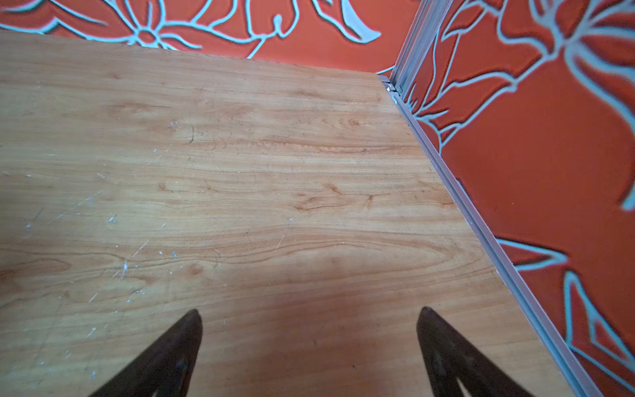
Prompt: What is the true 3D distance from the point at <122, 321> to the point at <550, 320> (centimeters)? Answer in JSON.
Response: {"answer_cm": 39}

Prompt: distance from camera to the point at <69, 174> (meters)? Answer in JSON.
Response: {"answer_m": 0.19}

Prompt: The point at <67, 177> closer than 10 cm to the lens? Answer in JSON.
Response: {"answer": false}

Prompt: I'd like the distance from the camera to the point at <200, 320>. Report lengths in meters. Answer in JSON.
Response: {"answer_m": 0.10}

